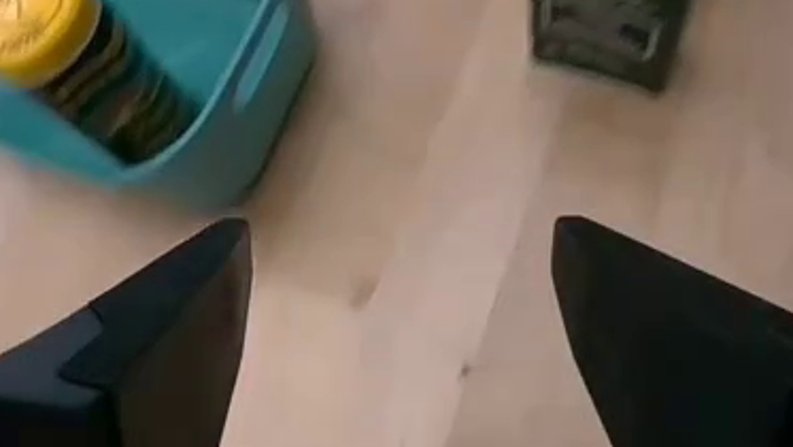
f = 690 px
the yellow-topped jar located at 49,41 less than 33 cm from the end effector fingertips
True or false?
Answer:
True.
